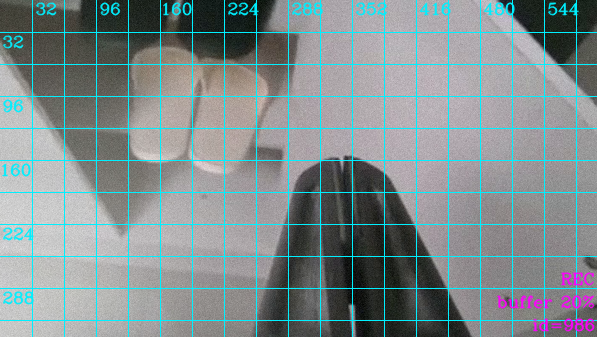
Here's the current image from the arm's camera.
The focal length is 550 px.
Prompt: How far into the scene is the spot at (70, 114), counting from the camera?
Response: 695mm

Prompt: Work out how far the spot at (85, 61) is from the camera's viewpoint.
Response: 730mm

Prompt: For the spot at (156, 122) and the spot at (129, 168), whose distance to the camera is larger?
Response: the spot at (129, 168)

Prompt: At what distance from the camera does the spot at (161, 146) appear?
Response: 664mm

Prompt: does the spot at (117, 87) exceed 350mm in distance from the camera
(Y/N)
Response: Y

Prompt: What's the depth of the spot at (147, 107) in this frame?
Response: 678mm

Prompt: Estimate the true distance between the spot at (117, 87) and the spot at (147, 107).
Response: 65mm

